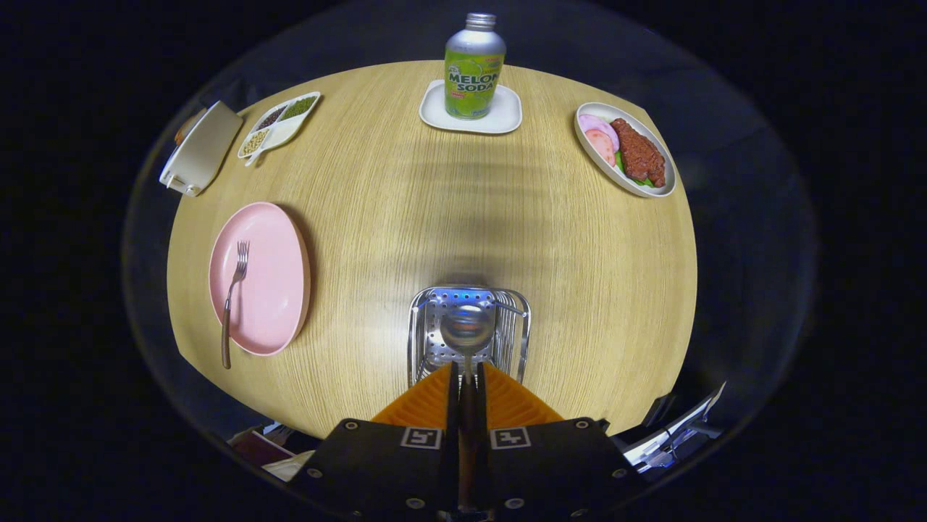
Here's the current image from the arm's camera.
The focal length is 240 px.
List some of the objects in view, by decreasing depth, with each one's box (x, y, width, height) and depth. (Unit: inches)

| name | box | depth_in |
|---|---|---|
| white square plate | [419, 79, 103, 55] | 10.0 |
| brown meat patty | [611, 118, 55, 70] | 9.3 |

